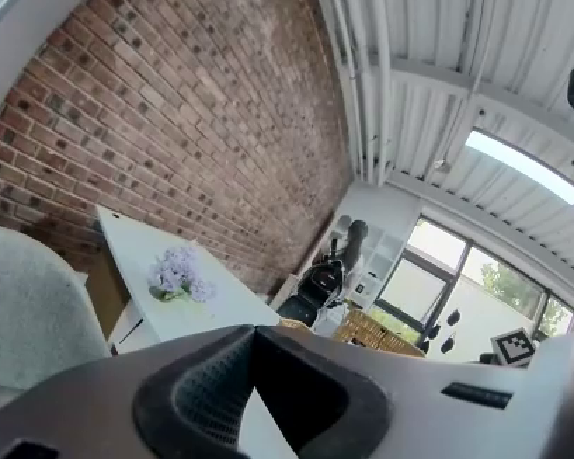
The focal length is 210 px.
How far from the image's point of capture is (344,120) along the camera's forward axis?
219.4cm

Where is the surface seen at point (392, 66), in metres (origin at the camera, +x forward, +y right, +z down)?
(1.518, 0.969, -1.393)

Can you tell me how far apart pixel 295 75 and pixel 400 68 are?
39.71 inches

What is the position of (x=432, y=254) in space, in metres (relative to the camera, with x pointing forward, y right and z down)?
(3.136, 2.331, 0.408)

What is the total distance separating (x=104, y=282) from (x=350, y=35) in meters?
2.19

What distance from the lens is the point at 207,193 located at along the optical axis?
117.6cm

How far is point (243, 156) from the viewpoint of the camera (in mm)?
1274

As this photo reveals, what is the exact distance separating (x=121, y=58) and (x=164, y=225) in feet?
2.70

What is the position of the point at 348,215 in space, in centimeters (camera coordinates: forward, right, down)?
(326.6, 95.4, -21.2)

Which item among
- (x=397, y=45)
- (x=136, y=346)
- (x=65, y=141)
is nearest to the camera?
(x=136, y=346)

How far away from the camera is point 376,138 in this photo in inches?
94.24

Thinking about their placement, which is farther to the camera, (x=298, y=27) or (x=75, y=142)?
(x=298, y=27)

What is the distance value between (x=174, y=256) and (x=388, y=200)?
3.35 meters

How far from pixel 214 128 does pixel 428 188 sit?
324.9 cm

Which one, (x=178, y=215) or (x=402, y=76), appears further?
(x=402, y=76)

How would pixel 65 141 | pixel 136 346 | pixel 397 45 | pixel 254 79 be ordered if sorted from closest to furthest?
pixel 136 346, pixel 65 141, pixel 254 79, pixel 397 45

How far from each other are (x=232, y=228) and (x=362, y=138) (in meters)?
1.95

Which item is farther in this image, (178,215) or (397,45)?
(397,45)

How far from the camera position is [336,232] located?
3.06 m

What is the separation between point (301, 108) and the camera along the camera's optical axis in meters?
1.50

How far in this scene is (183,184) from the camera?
101.6 centimetres

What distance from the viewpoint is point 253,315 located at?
2.277ft

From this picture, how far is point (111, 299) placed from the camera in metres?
0.53
